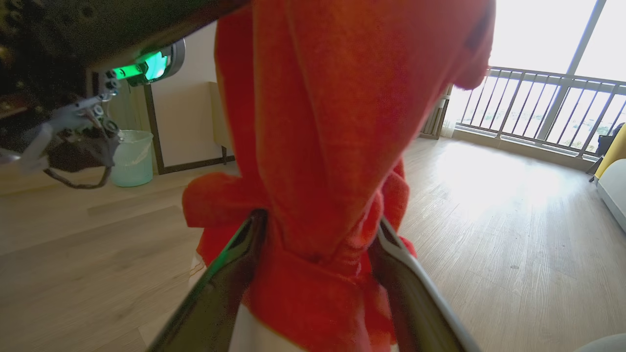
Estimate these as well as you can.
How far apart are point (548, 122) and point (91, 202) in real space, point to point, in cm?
About 388 cm
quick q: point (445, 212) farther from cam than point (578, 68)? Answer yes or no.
No
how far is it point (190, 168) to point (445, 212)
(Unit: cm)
About 146 cm
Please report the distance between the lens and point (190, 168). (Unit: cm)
About 146 cm
